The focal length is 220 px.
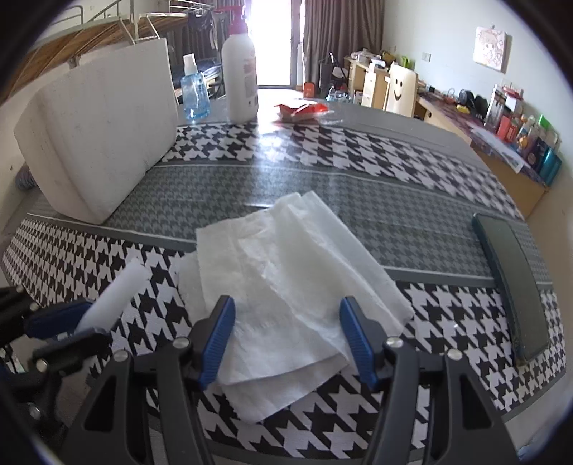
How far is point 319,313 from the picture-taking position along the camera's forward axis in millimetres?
120

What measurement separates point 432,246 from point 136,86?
0.328 meters

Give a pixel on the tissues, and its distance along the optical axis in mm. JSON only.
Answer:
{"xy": [287, 286], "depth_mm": 128}

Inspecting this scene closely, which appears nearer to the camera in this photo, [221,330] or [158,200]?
[221,330]

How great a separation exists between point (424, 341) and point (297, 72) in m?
3.900

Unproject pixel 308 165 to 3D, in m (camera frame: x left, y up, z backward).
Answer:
(-0.022, 0.081, -0.217)

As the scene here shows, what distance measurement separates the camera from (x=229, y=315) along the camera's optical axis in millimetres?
106

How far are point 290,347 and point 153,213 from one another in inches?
6.49

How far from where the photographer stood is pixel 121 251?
0.148m

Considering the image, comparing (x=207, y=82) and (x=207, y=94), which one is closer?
(x=207, y=94)

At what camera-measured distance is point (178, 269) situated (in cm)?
14.0

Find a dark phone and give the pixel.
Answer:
[512,286]

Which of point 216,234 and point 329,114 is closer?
point 216,234

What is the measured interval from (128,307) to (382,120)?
0.445 metres

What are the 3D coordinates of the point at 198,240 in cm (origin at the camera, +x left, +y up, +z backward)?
(6.4, 0.2, -15.2)

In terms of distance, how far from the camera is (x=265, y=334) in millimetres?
113

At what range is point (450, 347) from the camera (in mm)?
104

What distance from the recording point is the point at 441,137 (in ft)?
1.063

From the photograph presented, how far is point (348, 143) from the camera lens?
9.95 inches
